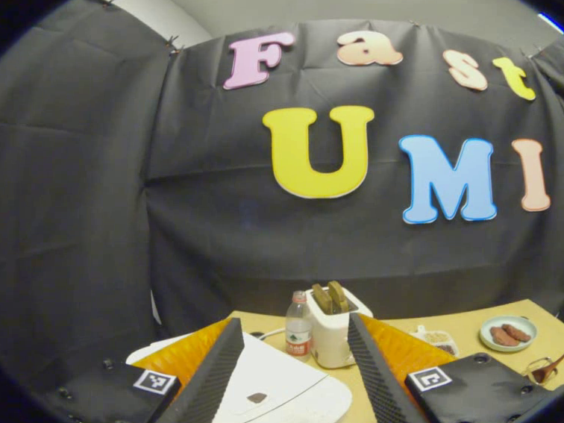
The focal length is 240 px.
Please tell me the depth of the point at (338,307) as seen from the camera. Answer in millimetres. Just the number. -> 545
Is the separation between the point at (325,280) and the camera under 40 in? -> Yep
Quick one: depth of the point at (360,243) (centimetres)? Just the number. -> 70.3
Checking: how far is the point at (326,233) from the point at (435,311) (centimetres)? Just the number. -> 52.2
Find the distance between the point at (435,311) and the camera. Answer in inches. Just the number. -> 25.4
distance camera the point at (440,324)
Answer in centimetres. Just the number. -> 57.4
